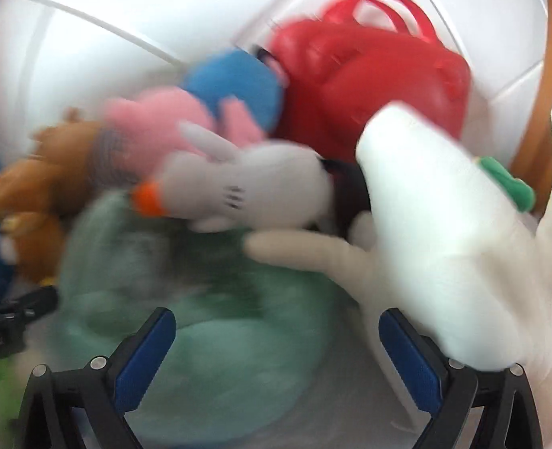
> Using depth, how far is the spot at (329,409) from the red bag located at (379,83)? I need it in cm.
31.4 cm
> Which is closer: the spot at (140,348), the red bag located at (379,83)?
The spot at (140,348)
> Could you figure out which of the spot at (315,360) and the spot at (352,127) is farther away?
The spot at (352,127)
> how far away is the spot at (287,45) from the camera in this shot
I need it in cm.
23.7 cm
